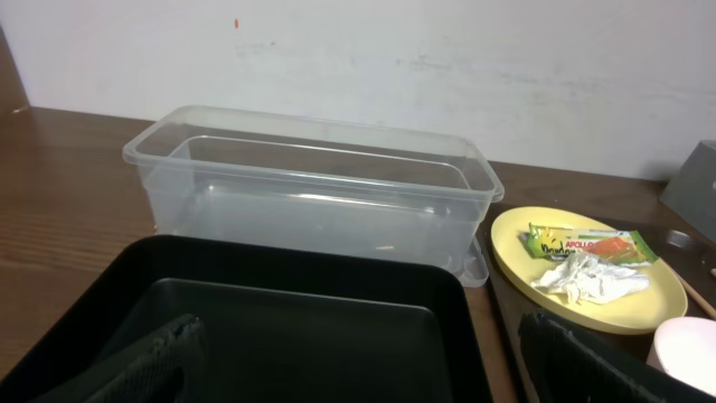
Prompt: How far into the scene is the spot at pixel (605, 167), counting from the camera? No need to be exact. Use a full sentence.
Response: The z-distance from the camera to the spot at pixel (605, 167) is 25 in.

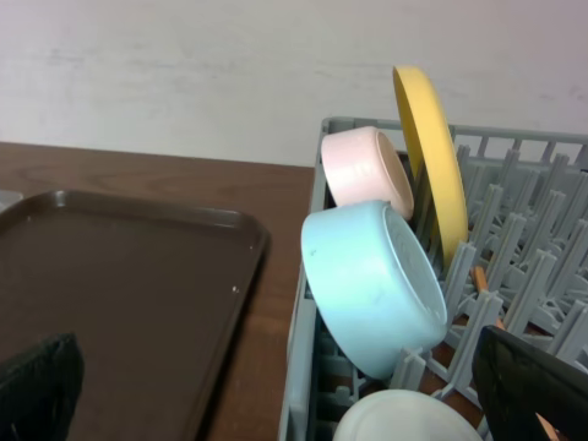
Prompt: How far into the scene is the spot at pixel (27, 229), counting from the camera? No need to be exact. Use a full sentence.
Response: The z-distance from the camera to the spot at pixel (27, 229) is 17 in.

